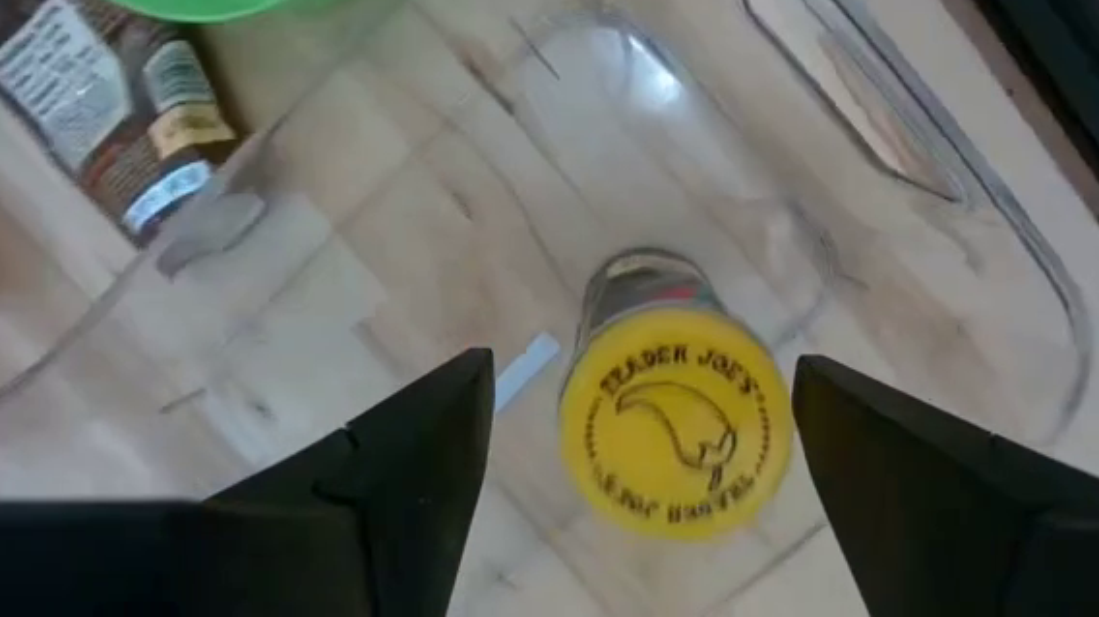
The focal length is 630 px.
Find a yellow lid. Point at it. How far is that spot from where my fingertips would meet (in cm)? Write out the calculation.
Where the fingertips would meet: at (649, 378), depth ≈ 10.9 cm
Yellow lid: at (676, 422), depth ≈ 12.5 cm
Forward = object depth - fingertip depth = 12.5 - 10.9 = 1.6 cm
Right of the fingertips ≈ 0.7 cm
Down from the fingertips ≈ 1.1 cm
Distance = √(forward² + right² + down²) = √(1.6² + 0.7² + 1.1²) = 2.1 cm
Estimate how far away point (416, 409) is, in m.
0.079
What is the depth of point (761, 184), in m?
0.227
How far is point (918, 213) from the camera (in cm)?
22.6
